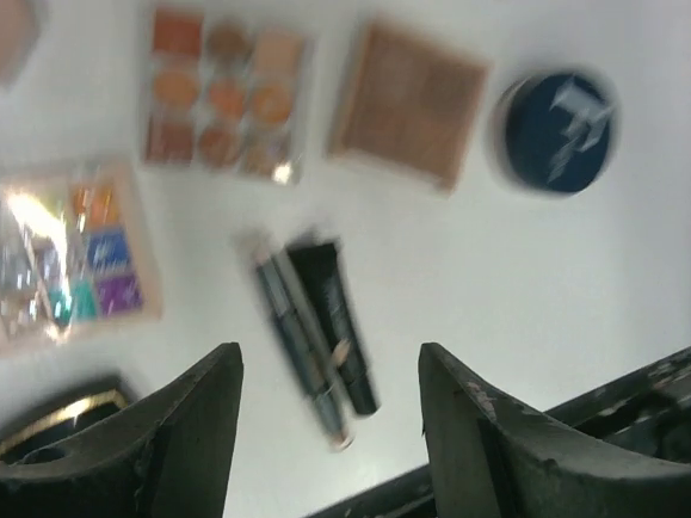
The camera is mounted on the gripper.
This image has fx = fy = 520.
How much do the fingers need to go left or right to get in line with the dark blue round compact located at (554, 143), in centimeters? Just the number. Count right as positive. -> +11.4
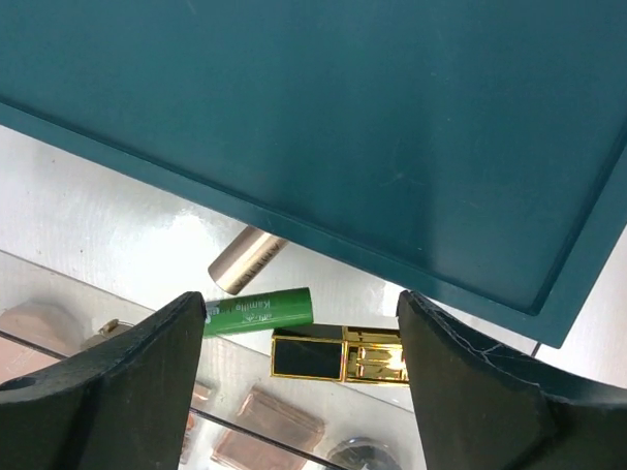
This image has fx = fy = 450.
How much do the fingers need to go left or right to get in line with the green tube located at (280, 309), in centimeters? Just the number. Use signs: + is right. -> -1.0
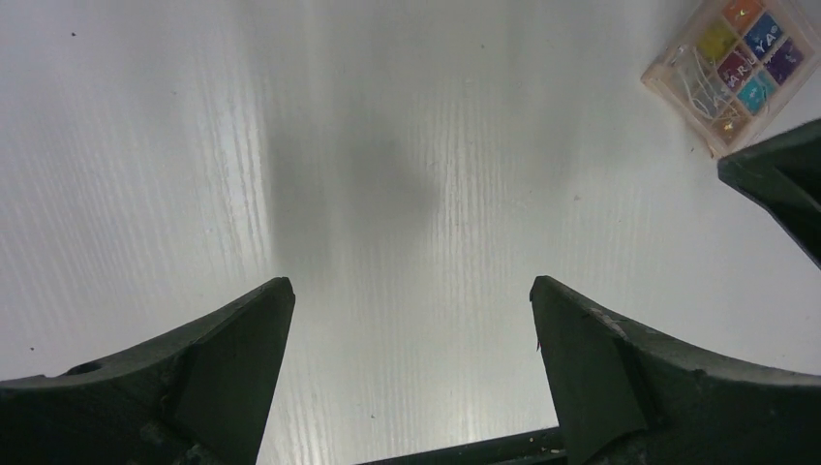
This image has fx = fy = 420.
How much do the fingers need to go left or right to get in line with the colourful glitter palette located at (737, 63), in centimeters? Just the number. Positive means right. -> +16.4
